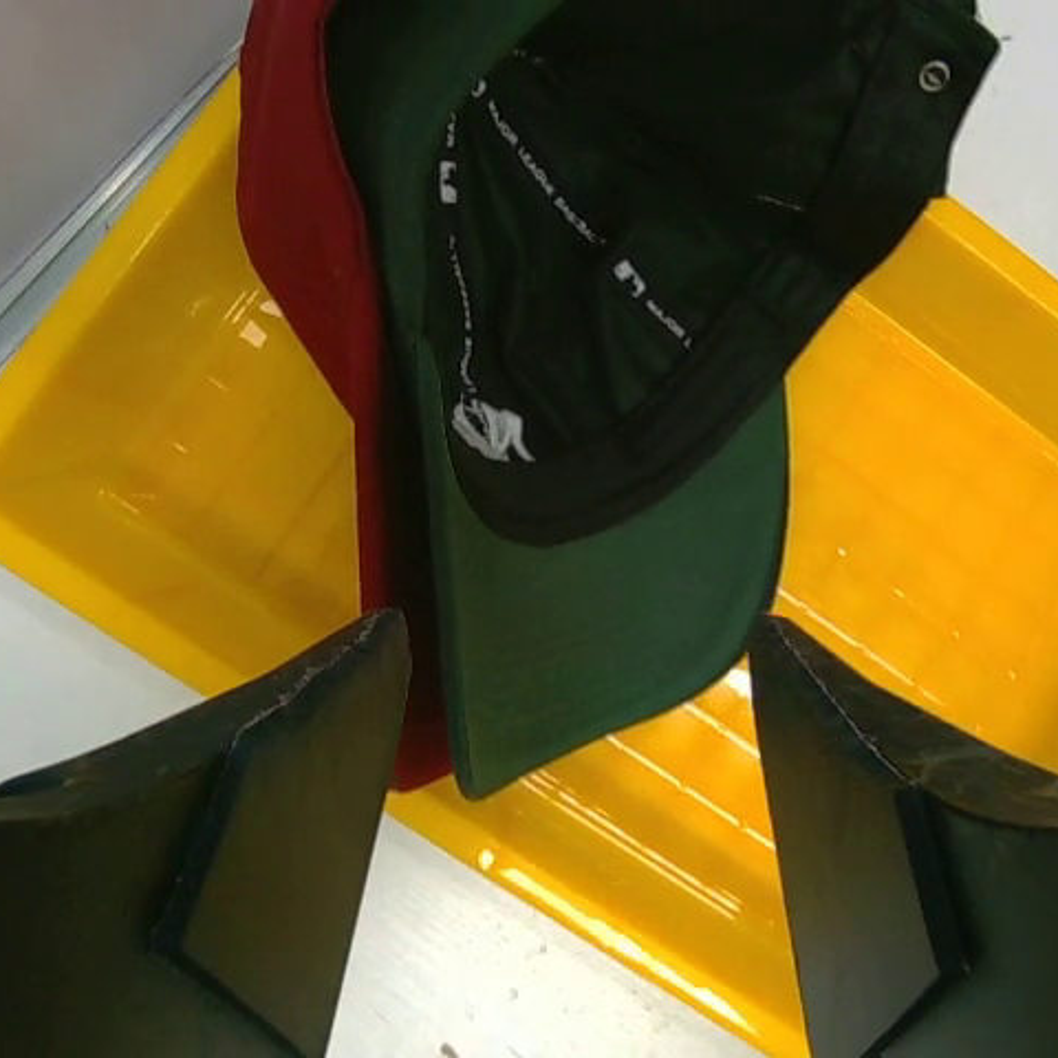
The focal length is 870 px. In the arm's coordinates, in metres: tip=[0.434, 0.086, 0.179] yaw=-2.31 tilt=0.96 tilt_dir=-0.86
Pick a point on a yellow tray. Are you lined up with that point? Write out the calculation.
Yellow tray: pixel (1043, 541)
Where the gripper would land if lowered vertically: (533, 616)
Gap right in the picture: about 0.199 m
Gap up in the picture: about 0.027 m
Picture right, in the arm's axes = (cos(yaw), sin(yaw)) = (cos(-2.31), sin(-2.31)) = (-0.674, -0.739)
Picture up, in the arm's axes = (-sin(yaw), cos(yaw)) = (0.739, -0.674)
Move = gap right * picture right + gap up * picture up = 0.199 * (-0.674, -0.739) + 0.027 * (0.739, -0.674) = (-0.114, -0.165) m
Target = tip + move = (0.434, 0.086) + (-0.114, -0.165) = (0.320, -0.079) m
Length of the move = sqrt((-0.114)^2 + (-0.165)^2) = 0.201 m
Lined up (within 0.02 m)? 0.201 >= 0.02, so no
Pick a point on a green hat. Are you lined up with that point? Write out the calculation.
Green hat: pixel (627, 197)
Where the gripper would land if lowered vertically: (533, 616)
Gap right in the picture: about 0.034 m
Gap up in the picture: about 0.144 m
Picture right, in the arm's axes = (cos(yaw), sin(yaw)) = (cos(-2.31), sin(-2.31)) = (-0.674, -0.739)
Picture up, in the arm's axes = (-sin(yaw), cos(yaw)) = (0.739, -0.674)
Move = gap right * picture right + gap up * picture up = 0.034 * (-0.674, -0.739) + 0.144 * (0.739, -0.674) = (0.083, -0.122) m
Target = tip + move = (0.434, 0.086) + (0.083, -0.122) = (0.517, -0.036) m
Length of the move = sqrt(0.083^2 + (-0.122)^2) = 0.148 m
Lined up (within 0.02 m)? 0.148 >= 0.02, so no
